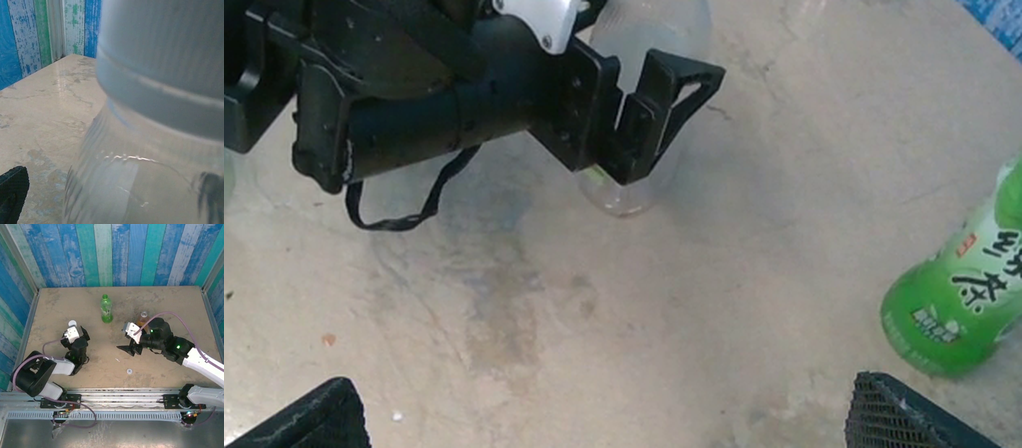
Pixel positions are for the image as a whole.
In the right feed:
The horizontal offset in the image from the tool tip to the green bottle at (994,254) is 198 millimetres right.
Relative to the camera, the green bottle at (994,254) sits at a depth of 320 millimetres.
